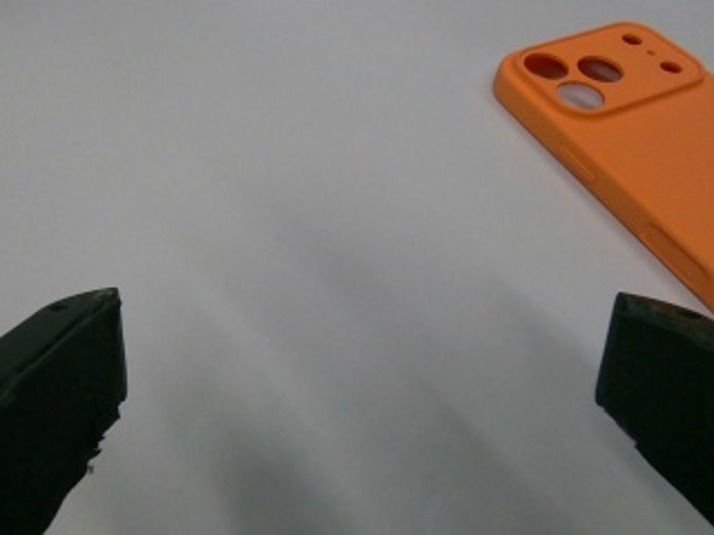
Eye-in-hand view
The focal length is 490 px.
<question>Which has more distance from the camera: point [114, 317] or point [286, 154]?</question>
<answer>point [286, 154]</answer>
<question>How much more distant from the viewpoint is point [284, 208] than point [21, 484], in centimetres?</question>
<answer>10.5</answer>
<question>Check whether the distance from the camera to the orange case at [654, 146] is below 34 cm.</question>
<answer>yes</answer>
